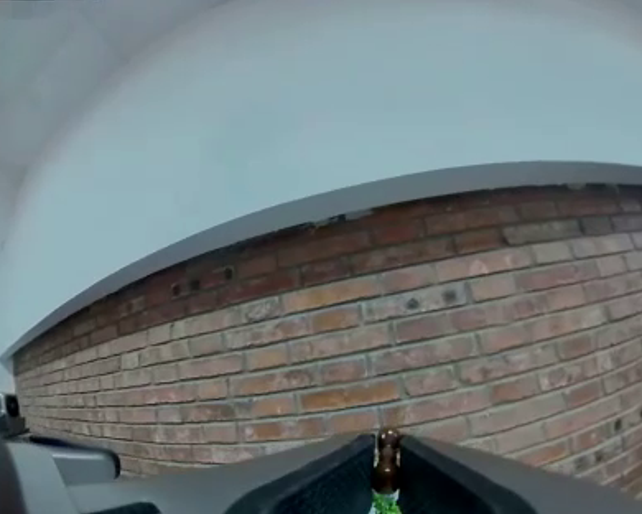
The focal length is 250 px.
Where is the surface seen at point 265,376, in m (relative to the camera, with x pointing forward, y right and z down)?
(0.548, -0.140, 0.272)

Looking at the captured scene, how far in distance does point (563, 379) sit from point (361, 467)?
0.59 metres

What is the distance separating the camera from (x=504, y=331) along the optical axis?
412 millimetres

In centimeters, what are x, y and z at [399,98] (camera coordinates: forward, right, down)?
(53.1, 15.8, -37.3)

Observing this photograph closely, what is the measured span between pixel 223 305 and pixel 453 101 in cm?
73.7

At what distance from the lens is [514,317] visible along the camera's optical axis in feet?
1.36

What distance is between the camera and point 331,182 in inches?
19.51

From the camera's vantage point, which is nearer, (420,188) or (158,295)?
(420,188)

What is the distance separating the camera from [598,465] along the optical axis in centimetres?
20.7

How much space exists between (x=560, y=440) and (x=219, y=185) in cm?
97.8

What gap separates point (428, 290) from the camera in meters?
0.50

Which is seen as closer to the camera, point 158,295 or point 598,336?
point 598,336

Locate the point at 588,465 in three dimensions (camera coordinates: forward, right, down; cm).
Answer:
(22.0, 59.9, 45.4)

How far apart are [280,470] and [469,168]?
0.54 meters

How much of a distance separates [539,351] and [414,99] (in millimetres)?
633

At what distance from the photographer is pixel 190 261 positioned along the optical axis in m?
0.73

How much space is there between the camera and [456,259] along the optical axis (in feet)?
1.64

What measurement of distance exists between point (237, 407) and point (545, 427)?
735mm

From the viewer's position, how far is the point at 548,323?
0.38 metres

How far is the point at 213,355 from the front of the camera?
0.61 m

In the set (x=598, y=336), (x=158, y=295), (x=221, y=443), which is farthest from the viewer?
(x=158, y=295)

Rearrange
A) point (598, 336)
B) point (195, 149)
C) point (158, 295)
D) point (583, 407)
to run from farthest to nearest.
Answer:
point (158, 295)
point (195, 149)
point (598, 336)
point (583, 407)

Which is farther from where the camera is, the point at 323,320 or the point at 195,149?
the point at 195,149
